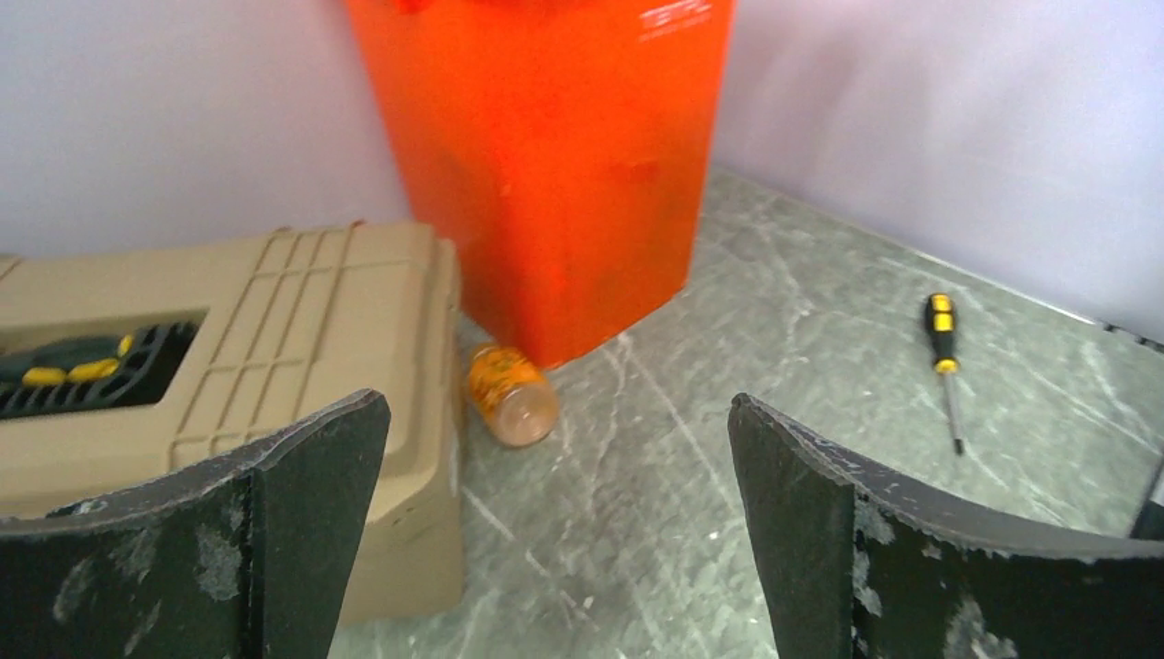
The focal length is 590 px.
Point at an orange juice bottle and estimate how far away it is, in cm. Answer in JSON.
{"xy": [511, 391], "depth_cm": 49.3}
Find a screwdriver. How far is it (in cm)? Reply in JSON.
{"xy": [939, 305], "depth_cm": 61.5}
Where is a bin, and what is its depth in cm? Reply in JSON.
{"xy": [546, 95], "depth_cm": 41.0}
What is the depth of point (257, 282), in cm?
37.4
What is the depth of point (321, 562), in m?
0.112
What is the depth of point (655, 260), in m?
0.619
